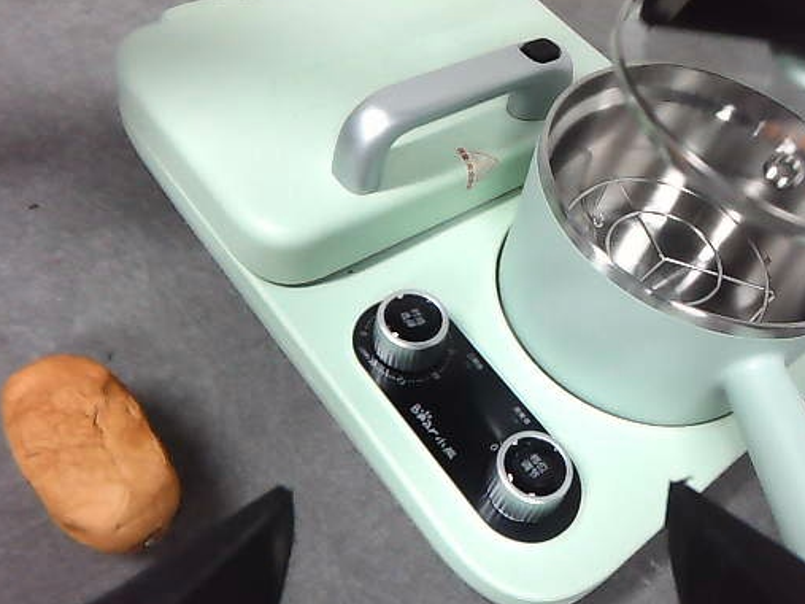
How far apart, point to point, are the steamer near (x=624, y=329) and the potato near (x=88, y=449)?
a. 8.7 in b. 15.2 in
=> a
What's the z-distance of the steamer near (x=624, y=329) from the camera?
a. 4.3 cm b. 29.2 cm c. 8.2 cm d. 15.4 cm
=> b
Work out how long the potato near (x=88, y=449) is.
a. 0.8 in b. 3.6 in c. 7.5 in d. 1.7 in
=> b
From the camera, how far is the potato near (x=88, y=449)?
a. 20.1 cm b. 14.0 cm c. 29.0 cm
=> c
